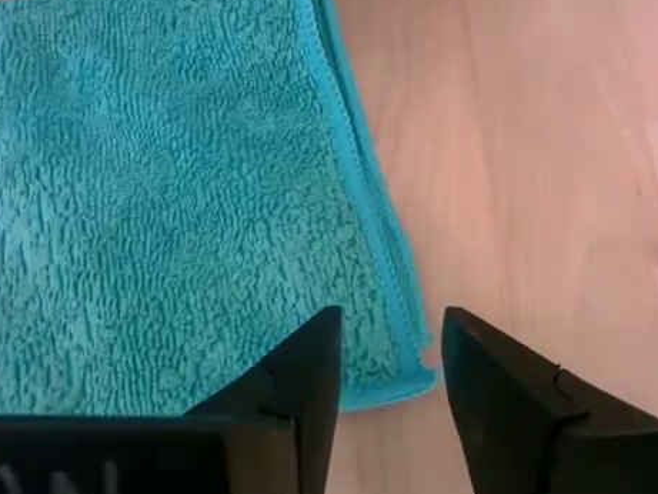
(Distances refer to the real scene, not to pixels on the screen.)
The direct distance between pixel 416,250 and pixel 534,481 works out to 7.4 centimeters.
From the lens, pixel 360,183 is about 13.5 centimeters away.
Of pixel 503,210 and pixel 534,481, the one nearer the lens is pixel 534,481.
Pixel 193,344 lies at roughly 12.9 centimeters from the camera.
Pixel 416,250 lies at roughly 12.9 centimeters from the camera.
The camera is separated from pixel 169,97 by 14.6 centimeters.
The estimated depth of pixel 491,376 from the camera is 7.5 centimeters.
